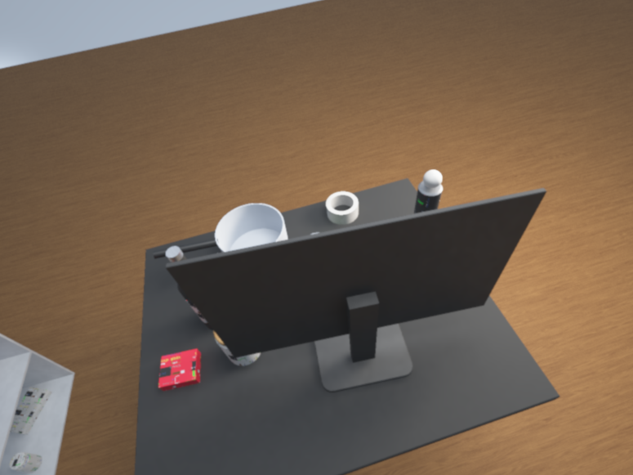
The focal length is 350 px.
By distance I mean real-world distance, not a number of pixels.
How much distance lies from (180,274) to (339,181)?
6.168ft

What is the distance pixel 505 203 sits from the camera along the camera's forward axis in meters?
0.518

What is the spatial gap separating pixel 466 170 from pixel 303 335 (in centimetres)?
192.6

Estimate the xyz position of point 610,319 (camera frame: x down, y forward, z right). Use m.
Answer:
(0.365, 1.553, 1.314)

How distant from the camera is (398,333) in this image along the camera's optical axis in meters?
0.870

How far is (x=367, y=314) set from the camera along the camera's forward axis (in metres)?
0.657

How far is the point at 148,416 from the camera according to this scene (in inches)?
32.18

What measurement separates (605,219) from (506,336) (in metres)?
1.569

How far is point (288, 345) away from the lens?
76.2 cm

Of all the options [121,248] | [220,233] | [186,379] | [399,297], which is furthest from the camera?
[121,248]

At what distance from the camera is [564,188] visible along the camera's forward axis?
6.799 feet

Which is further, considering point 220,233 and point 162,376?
point 220,233

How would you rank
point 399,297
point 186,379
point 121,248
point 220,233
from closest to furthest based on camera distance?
point 399,297 < point 186,379 < point 220,233 < point 121,248

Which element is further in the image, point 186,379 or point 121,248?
point 121,248

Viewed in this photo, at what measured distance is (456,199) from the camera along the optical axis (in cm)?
210.3

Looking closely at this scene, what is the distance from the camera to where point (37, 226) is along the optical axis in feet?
7.680

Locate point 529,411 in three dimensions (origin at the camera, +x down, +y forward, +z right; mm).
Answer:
(680, 1358, 834)

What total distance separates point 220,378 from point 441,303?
55.3 centimetres

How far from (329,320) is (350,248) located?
227 millimetres

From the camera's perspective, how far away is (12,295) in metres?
1.990

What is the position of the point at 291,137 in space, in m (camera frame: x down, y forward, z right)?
(-0.762, 2.683, -0.186)

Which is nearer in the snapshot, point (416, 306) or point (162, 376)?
point (416, 306)

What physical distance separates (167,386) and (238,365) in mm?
169
